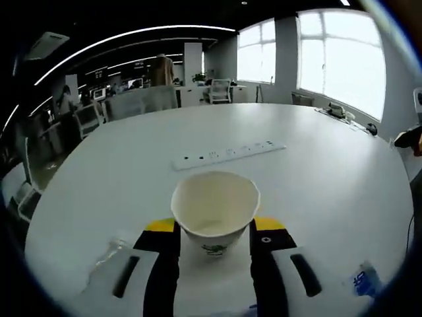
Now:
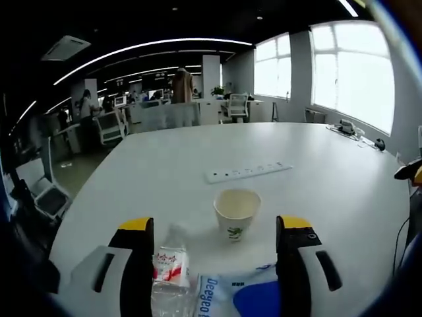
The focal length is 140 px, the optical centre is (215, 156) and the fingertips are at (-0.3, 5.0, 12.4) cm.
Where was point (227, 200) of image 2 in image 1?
[196, 189]
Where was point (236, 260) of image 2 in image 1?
[220, 286]
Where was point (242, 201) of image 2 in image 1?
[217, 189]
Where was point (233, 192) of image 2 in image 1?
[203, 177]
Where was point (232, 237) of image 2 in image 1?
[212, 254]
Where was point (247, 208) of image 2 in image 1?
[224, 201]
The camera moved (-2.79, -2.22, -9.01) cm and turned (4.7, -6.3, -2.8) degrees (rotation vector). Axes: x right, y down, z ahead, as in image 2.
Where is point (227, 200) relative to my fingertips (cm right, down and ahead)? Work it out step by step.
In image 1: (196, 189)
Lens distortion: too large to triangulate
Depth ≈ 22.0 cm
Right of the camera ≈ 2.1 cm
Down from the camera ≈ 7.1 cm
Offset = (right, down, depth) - fingertips = (2.1, 7.1, 22.0) - (-0.3, 5.0, 12.4) = (2.4, 2.1, 9.6) cm
Between the fingers? no
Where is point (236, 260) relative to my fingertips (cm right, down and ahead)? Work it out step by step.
In image 1: (220, 286)
Lens distortion: too large to triangulate
Depth ≈ 17.9 cm
Right of the camera ≈ 3.4 cm
Down from the camera ≈ 16.7 cm
Offset = (right, down, depth) - fingertips = (3.4, 16.7, 17.9) - (-0.3, 5.0, 12.4) = (3.7, 11.7, 5.5) cm
Between the fingers? no
